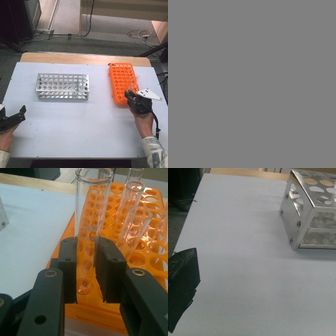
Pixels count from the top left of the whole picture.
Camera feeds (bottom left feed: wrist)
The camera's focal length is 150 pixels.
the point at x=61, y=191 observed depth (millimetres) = 393
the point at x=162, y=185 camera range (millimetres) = 2025
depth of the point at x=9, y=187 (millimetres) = 358
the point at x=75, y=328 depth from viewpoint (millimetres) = 155
